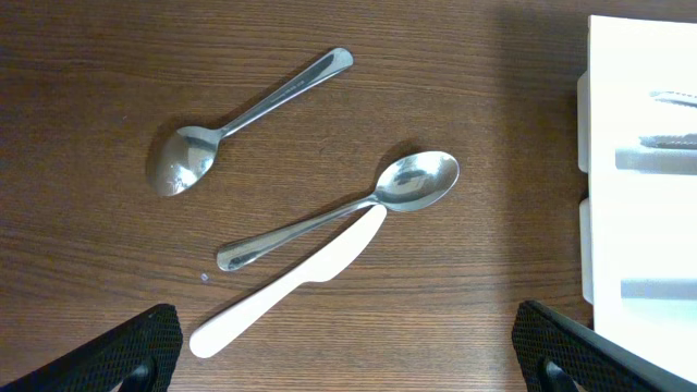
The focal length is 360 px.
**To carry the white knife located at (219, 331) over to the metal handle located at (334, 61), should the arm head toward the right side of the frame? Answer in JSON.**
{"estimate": "yes"}

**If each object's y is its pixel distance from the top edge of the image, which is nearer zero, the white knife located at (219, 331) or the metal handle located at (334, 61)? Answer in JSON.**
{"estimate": "the metal handle"}

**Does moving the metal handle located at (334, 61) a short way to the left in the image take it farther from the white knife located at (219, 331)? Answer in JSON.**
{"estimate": "no"}

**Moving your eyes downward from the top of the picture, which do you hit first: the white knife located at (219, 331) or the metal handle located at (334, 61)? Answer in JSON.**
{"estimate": "the metal handle"}

